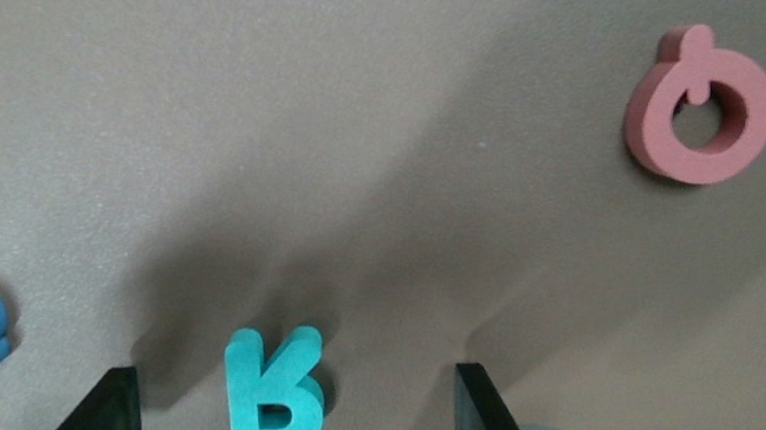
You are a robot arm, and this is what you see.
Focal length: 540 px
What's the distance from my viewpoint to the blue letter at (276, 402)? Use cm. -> 14.3 cm
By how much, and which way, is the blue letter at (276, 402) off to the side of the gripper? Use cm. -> 0.5 cm to the left
